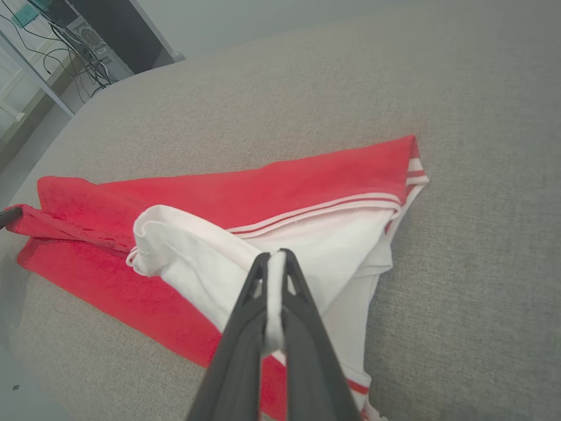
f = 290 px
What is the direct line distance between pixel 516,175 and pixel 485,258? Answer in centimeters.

5.4

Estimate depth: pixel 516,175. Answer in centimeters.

16.3

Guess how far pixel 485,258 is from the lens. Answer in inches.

5.9

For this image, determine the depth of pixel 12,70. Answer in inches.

49.4

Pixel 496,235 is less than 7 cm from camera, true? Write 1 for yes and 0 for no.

0

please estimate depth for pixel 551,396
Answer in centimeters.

11.6

